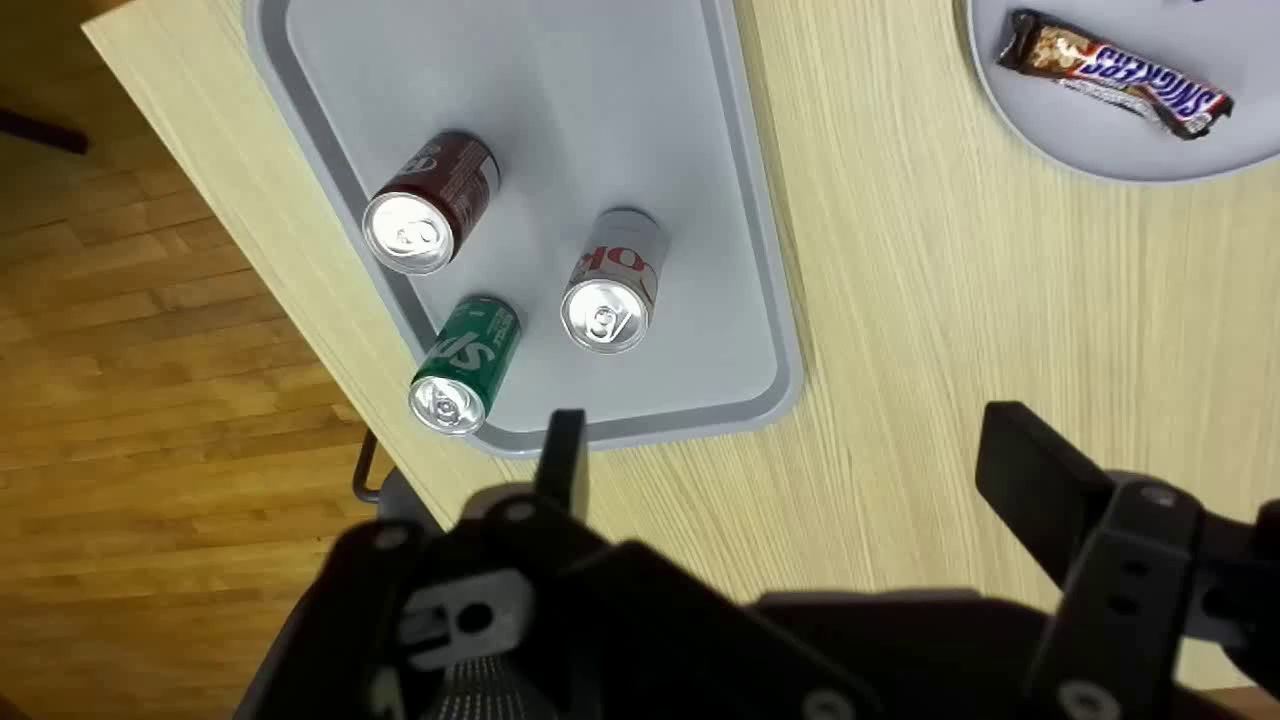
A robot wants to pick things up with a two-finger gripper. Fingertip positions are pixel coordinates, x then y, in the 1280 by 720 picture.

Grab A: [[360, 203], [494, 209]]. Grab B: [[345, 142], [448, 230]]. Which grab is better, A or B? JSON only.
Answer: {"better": "A", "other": "finger_hits_object"}

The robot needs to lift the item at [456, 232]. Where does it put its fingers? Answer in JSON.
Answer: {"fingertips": [[376, 168], [477, 252]]}

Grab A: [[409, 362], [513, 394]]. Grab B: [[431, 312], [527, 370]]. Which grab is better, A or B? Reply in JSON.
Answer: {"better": "A", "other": "slips"}

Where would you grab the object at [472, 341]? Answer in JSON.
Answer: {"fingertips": [[411, 354], [508, 402]]}

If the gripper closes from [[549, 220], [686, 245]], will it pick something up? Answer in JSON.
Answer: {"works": false, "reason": "slips"}

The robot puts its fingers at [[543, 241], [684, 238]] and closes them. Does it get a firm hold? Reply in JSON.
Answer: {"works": false, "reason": "slips"}

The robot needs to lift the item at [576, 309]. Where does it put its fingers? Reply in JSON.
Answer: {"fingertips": [[555, 274], [670, 308]]}

